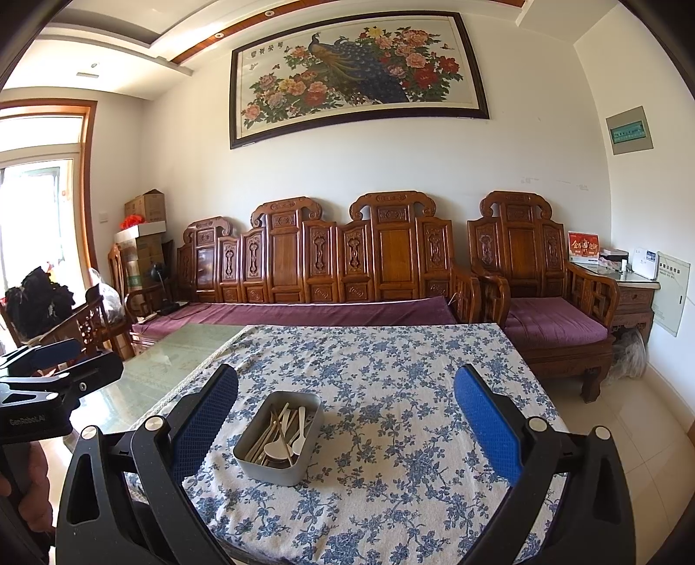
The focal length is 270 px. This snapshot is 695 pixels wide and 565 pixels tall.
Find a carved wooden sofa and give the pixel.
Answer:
(326, 270)

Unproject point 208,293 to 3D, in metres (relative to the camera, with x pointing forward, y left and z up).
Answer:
(1.889, 1.071, -0.001)

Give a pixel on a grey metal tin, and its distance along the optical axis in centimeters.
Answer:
(261, 472), 35.4 centimeters

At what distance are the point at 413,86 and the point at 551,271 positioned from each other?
146.5cm

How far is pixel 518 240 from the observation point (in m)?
1.371

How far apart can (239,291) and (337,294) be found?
72.9 cm

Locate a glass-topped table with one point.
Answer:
[165, 361]

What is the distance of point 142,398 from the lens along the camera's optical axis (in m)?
0.572

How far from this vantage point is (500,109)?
1222 millimetres

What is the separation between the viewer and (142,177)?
1.906m

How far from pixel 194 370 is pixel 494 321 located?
1188 mm

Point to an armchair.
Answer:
[543,296]

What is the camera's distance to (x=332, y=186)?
1624mm

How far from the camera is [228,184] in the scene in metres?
1.763

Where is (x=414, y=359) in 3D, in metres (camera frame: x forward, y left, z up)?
(0.730, -0.194, -0.187)

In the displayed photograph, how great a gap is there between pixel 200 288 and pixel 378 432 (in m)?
1.914

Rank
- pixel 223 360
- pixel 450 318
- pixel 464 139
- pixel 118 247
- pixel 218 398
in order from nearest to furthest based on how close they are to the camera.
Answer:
pixel 218 398 < pixel 223 360 < pixel 450 318 < pixel 464 139 < pixel 118 247

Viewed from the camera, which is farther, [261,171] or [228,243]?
[228,243]

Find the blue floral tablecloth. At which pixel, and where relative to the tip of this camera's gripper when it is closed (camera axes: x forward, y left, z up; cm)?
(391, 391), offset (47.3, -10.8, -19.8)

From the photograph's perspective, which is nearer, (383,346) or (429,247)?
(383,346)

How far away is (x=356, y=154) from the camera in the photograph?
5.031 feet

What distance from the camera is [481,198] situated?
56.47 inches
